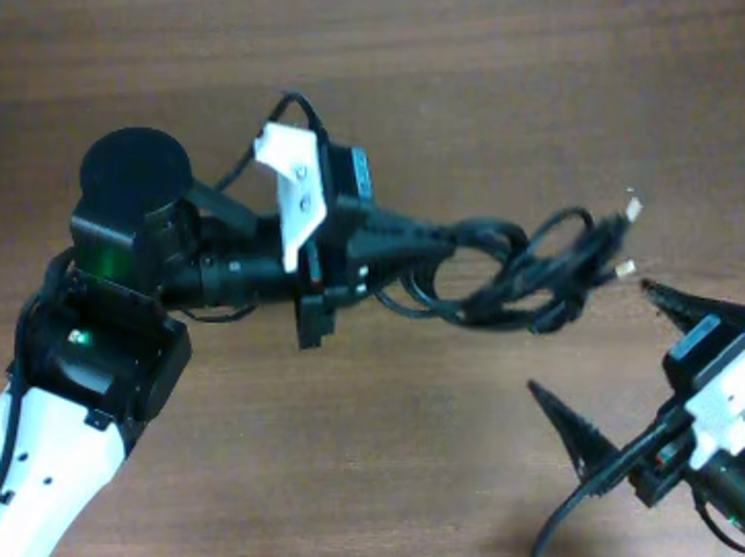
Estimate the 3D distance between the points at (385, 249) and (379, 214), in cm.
2.4
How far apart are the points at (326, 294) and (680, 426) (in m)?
0.215
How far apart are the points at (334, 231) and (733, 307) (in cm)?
24.3
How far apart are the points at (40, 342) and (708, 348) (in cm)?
41.1
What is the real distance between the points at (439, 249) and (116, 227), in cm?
20.5
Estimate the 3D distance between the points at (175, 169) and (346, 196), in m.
0.116
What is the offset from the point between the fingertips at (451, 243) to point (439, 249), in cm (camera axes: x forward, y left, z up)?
-0.7, 0.8, -0.4
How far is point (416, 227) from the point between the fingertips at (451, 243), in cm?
2.9
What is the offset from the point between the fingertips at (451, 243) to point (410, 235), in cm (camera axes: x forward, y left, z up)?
-2.0, 2.7, 0.4
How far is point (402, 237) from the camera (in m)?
0.555
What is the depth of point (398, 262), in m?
0.583
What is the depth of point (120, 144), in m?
0.484
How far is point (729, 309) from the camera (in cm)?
56.0
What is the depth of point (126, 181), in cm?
47.4
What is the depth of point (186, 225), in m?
0.497
